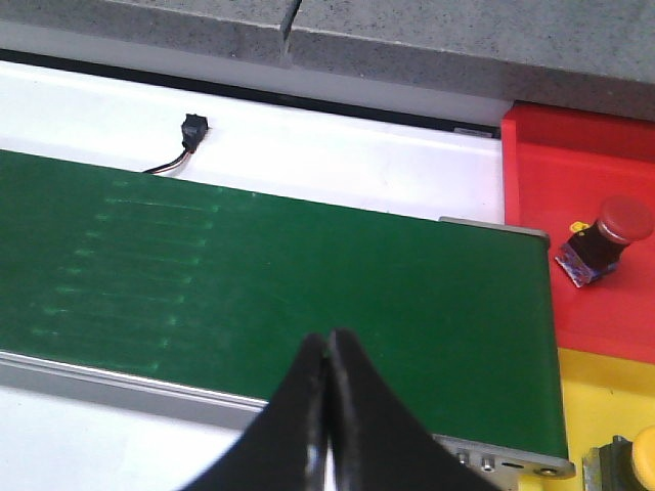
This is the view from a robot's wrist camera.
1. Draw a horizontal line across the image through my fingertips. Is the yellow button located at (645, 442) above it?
no
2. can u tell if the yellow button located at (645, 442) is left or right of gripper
right
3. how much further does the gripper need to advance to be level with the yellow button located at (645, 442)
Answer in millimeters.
120
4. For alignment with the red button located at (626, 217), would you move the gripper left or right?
right
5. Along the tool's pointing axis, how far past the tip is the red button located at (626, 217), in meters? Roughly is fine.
0.25
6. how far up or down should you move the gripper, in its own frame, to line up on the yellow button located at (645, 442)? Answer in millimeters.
down 131
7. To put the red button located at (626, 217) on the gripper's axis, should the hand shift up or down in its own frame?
down
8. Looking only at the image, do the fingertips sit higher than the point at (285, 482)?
yes
